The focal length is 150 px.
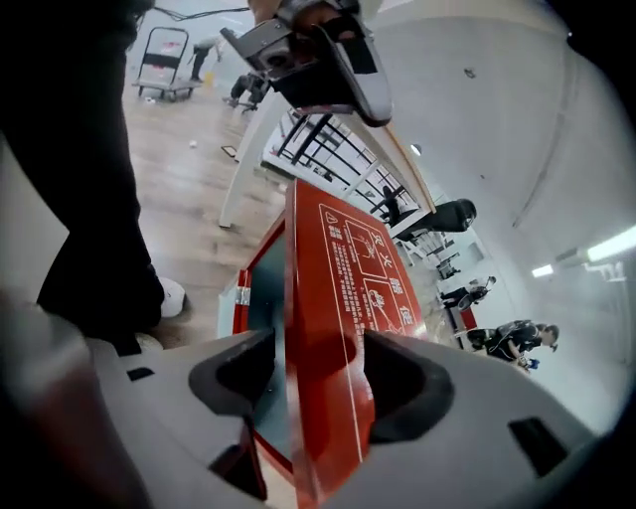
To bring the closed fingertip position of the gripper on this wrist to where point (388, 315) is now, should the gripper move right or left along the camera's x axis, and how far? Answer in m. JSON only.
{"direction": "right", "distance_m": 0.083}

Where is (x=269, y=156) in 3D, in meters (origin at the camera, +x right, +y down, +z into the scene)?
(-0.405, -0.872, 1.125)

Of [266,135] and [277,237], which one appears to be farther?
[266,135]

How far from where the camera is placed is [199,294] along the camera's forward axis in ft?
1.50

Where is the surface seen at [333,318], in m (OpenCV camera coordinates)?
(0.013, 0.049, 0.116)

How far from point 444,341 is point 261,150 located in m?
3.84

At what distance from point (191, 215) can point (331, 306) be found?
78.7 centimetres

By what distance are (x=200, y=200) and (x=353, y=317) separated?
34.96 inches

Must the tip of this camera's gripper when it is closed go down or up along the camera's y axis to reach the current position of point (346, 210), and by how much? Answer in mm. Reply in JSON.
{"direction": "up", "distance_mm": 124}

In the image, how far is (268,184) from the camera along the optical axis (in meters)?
1.08

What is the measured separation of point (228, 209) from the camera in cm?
58.2

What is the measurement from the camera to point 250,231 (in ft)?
2.49

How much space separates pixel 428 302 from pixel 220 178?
3.52 meters

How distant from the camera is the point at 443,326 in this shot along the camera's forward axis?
2597 millimetres

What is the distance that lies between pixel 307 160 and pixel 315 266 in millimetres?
1689

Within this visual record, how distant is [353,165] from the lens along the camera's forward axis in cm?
159.1

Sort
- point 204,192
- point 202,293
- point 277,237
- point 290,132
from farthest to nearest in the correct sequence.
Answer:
point 290,132 → point 204,192 → point 202,293 → point 277,237

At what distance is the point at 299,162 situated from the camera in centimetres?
146.1

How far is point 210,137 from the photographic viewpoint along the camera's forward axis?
3.007ft

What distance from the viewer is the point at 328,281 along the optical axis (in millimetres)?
133

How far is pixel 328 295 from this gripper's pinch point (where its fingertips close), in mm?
32

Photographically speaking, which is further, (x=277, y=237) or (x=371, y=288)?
(x=277, y=237)

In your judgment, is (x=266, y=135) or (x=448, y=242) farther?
(x=448, y=242)

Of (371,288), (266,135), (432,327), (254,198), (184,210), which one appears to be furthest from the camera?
(432,327)

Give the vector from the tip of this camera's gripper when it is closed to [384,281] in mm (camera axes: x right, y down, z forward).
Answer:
(89, -23, 67)

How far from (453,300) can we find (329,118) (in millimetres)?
5368

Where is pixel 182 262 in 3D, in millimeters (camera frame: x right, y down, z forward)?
(-519, 21, 466)
